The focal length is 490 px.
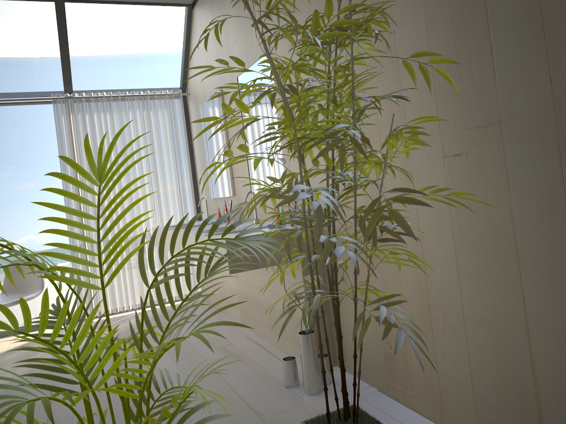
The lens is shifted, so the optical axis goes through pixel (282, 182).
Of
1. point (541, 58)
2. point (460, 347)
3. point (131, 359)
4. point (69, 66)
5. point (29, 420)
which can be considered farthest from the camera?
point (69, 66)

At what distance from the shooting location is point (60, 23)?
4.15m

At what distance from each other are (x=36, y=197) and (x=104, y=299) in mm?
14106

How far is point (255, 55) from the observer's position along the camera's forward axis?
127 inches

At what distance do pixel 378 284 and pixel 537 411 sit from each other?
2.70ft

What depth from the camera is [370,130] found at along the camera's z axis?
212 cm

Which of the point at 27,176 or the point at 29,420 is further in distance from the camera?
the point at 27,176

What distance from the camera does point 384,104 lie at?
2.01 metres

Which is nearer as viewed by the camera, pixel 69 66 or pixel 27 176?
pixel 69 66

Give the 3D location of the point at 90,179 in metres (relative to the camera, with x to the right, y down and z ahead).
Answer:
(-0.39, -0.01, 0.99)

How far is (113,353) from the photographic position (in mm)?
1122

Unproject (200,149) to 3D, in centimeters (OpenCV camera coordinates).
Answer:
(-80, -32, 476)

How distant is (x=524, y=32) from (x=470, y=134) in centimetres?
35

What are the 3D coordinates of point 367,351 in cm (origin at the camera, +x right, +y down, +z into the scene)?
(40, 81, 234)

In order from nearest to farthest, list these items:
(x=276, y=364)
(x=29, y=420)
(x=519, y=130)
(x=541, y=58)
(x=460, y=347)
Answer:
(x=29, y=420) → (x=541, y=58) → (x=519, y=130) → (x=460, y=347) → (x=276, y=364)

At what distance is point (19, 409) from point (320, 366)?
1735 millimetres

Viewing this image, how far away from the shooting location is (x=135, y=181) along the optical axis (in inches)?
43.2

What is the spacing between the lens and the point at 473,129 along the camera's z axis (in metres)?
1.59

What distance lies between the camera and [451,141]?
1687 mm

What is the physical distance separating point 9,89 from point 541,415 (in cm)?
1504

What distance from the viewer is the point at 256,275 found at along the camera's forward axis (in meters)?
3.27

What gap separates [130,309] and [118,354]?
12.0ft
